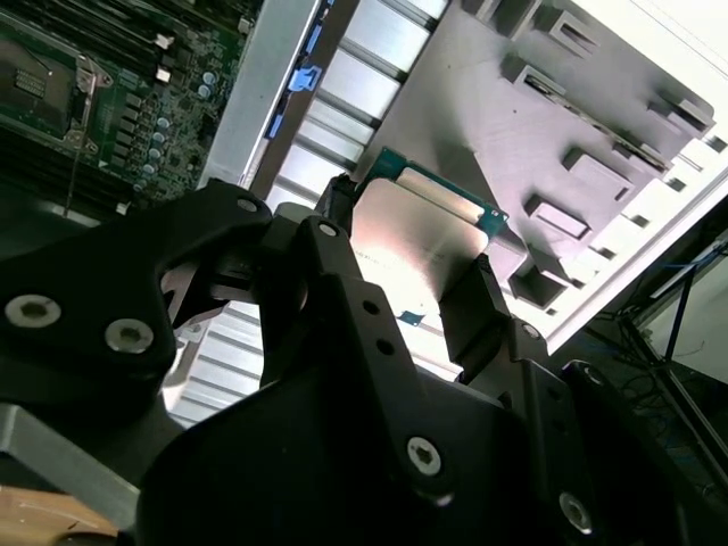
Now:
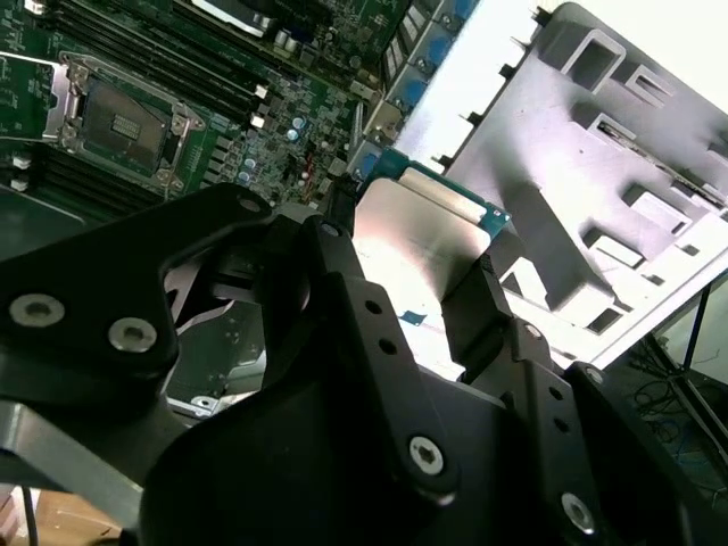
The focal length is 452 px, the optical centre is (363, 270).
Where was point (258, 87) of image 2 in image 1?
[160, 36]
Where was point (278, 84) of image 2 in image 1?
[185, 36]
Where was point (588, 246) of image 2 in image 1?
[529, 214]
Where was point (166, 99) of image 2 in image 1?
[68, 52]
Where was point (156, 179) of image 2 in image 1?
[67, 141]
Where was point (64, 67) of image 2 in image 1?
out of view
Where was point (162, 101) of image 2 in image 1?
[64, 55]
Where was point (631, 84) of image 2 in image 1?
[556, 33]
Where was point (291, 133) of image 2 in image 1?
[203, 89]
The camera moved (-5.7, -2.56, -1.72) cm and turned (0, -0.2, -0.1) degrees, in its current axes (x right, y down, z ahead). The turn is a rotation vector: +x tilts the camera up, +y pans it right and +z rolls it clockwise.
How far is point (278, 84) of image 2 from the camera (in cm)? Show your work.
Same point in image 1: (185, 36)
Lens distortion: small
Corrected for the turn = (185, 36) rotated by (0, 0.2, 0.1) degrees = (187, 36)
Parallax in x = 187 − 278 = -91 px
Pixels from centre = 187 − 363 = -176 px
Depth = (focal length × move right − pixels from centre × move ahead) ÷ parallax = (452 × (-5.7) − (-176) × (-1.72)) ÷ (-91) = (-2576.4 − 302.72) ÷ (-91) = -2879.12 ÷ (-91) = 31.6 cm
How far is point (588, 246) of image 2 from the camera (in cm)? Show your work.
Same point in image 1: (529, 214)
Lens distortion: small
Corrected for the turn = (529, 214) rotated by (0, 0.2, 0.1) degrees = (531, 214)
Parallax in x = 531 − 588 = -57 px
Pixels from centre = 531 − 363 = 168 px
Depth = (focal length × move right − pixels from centre × move ahead) ÷ parallax = (452 × (-5.7) − 168 × (-1.72)) ÷ (-57) = (-2576.4 − (-288.96)) ÷ (-57) = -2287.44 ÷ (-57) = 40.1 cm
